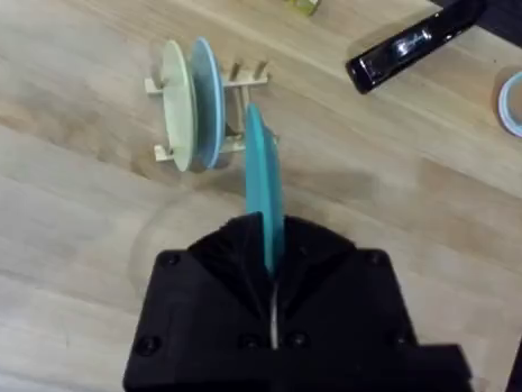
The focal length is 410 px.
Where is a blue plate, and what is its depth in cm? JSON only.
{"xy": [204, 66], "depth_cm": 34.5}
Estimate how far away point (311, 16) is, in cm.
46.4
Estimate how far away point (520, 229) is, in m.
0.522
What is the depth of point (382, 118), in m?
0.482
